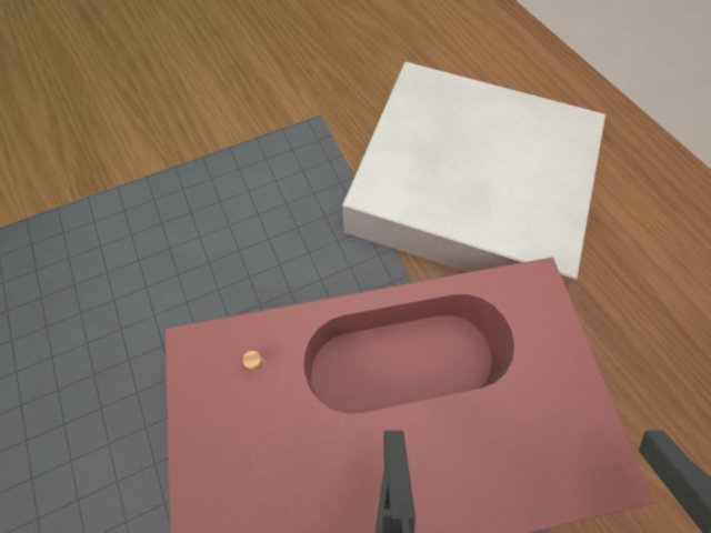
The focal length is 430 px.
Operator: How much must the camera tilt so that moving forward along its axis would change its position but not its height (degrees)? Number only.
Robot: 67
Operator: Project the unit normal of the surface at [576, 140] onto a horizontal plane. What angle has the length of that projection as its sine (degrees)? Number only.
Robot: 0
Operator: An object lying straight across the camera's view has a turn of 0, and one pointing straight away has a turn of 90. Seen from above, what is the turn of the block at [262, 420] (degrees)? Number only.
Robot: 11
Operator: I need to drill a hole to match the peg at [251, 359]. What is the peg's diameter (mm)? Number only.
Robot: 7
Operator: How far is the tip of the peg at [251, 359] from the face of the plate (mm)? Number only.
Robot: 9
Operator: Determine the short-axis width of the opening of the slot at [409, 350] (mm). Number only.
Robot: 40
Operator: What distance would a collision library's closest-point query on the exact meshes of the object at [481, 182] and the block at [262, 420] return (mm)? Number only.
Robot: 5
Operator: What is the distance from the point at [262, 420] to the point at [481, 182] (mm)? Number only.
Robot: 161
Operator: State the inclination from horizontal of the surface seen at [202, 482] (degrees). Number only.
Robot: 0
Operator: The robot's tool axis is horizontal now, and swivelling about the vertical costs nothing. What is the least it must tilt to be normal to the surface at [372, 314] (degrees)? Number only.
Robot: 1
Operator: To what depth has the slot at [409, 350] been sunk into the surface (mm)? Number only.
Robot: 32
